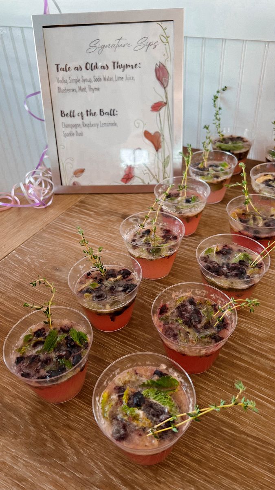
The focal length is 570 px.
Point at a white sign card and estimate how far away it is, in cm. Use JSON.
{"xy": [109, 100], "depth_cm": 82.7}
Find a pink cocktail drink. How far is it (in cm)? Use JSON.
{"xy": [142, 404], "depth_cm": 54.9}
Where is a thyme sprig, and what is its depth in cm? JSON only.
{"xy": [208, 409], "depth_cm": 51.9}
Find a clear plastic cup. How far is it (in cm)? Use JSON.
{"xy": [142, 362], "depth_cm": 58.0}
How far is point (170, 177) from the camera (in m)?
0.861
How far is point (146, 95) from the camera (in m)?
0.821
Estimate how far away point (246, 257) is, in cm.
69.5
